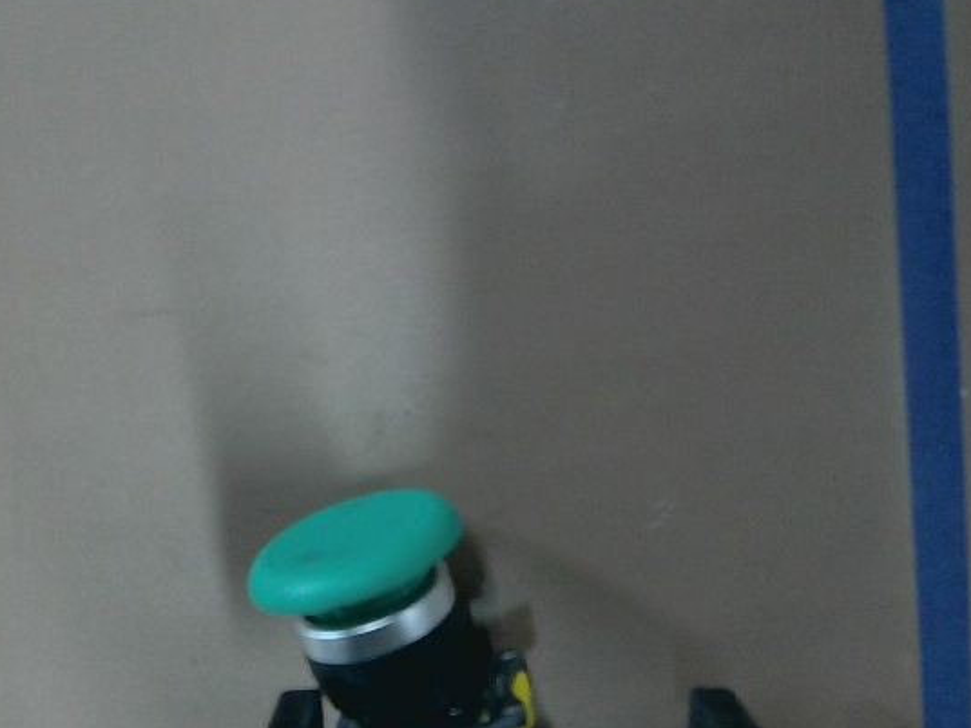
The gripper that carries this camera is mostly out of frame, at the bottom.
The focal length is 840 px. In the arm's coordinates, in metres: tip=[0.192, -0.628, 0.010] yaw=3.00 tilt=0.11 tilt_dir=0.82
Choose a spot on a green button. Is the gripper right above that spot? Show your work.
Green button: at (365, 549)
Where the gripper would land: (513, 716)
Offset right in the image ≈ -0.026 m
Offset up in the image ≈ 0.039 m
Image right, in the arm's axes = (cos(yaw), sin(yaw)) = (cos(3.00), sin(3.00)) = (-0.990, 0.141)
Image up, in the arm's axes = (-sin(yaw), cos(yaw)) = (-0.141, -0.990)
Move = offset right × image right + offset up × image up = -0.026 × (-0.990, 0.141) + 0.039 × (-0.141, -0.990) = (0.020, -0.042) m
New position = tip + move = (0.192, -0.628) + (0.020, -0.042) = (0.212, -0.670) m
Length of the move = √(0.020² + (-0.042)²) = 0.047 m
Lined up (within 0.02 m)? 0.047 ≥ 0.02, so no
